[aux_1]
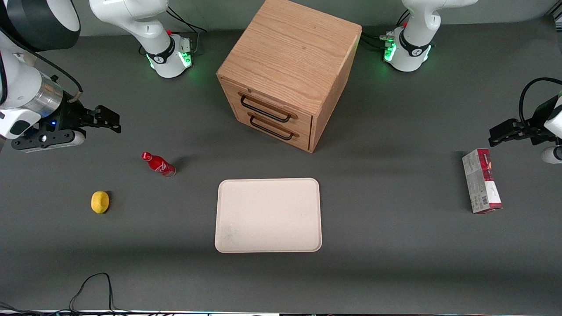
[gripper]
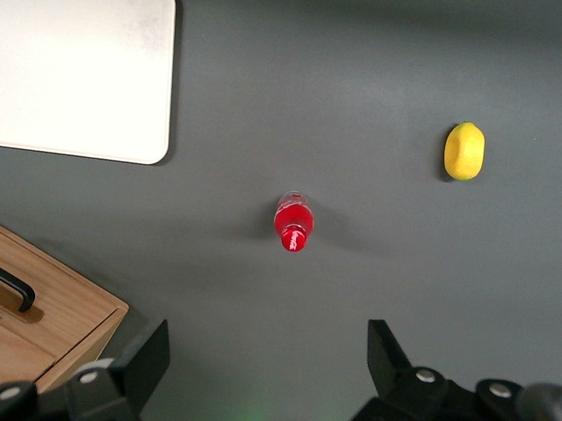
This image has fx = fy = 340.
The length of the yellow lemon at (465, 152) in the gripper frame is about 85 millimeters.
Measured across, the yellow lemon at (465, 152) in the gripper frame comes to 58 millimeters.
